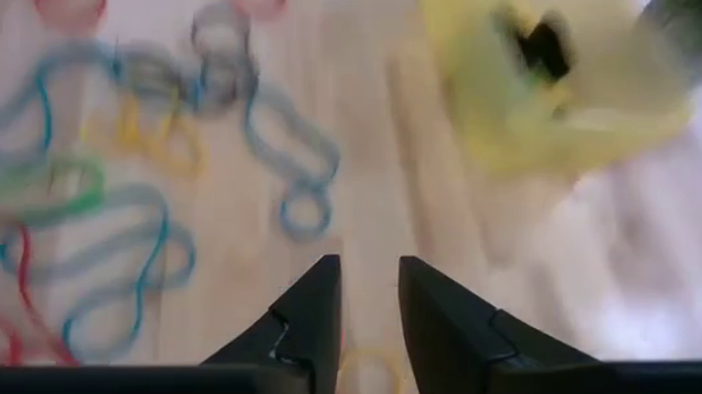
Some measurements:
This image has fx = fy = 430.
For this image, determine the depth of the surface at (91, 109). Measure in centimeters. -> 22.1 centimetres
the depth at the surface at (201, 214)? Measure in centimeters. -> 21.4 centimetres
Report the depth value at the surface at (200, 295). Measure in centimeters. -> 19.7 centimetres
